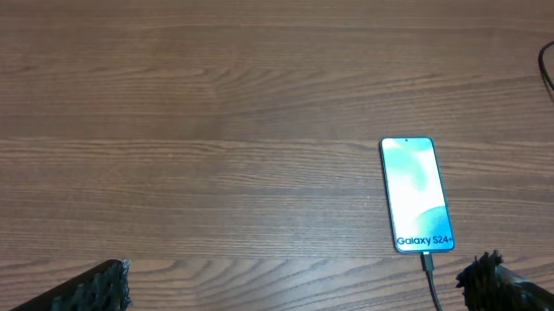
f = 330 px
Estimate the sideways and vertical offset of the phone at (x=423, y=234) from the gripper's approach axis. Right: 17.3 cm and down: 19.4 cm
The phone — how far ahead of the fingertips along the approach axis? 26.6 cm
